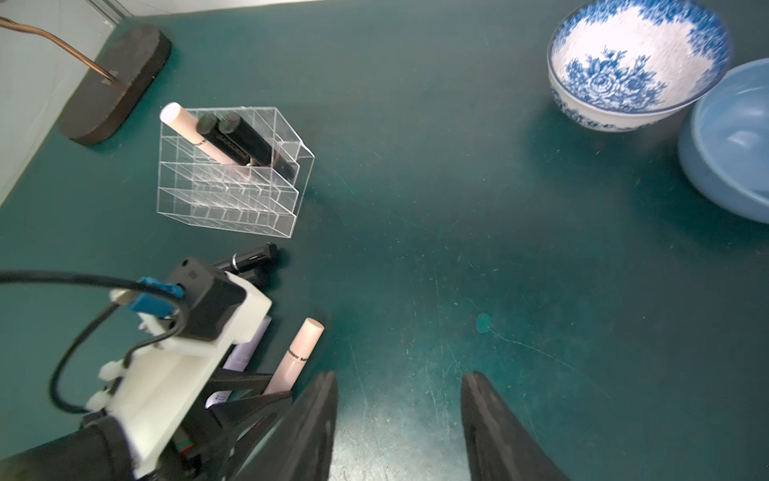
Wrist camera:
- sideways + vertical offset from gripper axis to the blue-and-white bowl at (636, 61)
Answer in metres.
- 0.218 metres right; 0.109 metres up
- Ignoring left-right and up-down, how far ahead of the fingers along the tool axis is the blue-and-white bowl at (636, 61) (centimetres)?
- 22.1 centimetres
